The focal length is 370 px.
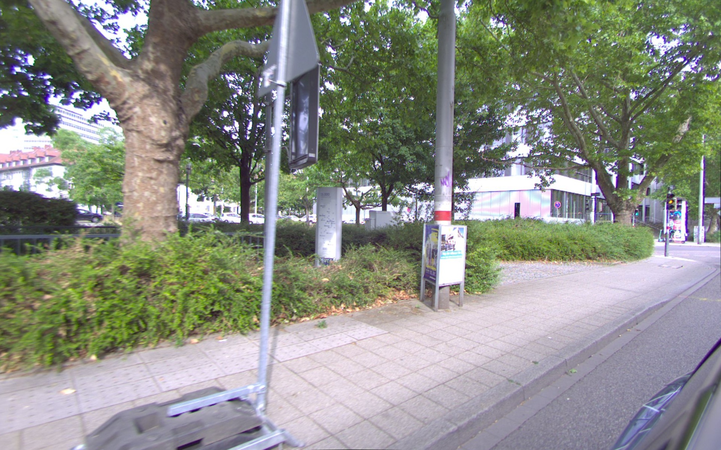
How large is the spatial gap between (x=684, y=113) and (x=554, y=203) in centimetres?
2769

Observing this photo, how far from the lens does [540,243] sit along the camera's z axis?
45.4 ft

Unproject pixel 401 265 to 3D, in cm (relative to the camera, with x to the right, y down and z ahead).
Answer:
(80, 75, 654)

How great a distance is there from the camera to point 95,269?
11.4 feet

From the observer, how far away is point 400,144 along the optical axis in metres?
18.1

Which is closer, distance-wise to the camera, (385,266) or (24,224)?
(385,266)

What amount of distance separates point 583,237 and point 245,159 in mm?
13972

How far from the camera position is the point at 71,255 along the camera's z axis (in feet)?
11.5

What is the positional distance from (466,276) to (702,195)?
49.0 metres

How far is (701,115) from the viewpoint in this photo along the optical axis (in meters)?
15.4

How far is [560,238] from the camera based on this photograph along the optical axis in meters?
14.3

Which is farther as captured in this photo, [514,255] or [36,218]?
[514,255]

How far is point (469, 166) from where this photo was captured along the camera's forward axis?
28163 millimetres

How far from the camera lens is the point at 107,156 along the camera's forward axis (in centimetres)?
4927

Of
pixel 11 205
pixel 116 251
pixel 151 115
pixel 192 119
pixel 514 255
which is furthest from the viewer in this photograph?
pixel 514 255

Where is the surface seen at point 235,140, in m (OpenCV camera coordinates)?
(-4.69, -3.01, 14.52)

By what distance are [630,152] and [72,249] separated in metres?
20.5

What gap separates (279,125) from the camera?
2.37 metres

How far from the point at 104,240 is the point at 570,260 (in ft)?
48.0

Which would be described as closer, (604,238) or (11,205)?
(11,205)

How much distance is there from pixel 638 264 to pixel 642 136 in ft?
30.7

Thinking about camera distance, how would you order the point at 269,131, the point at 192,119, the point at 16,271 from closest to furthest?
the point at 16,271 < the point at 192,119 < the point at 269,131

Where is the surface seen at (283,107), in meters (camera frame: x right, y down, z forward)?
(-0.46, -0.70, 2.39)
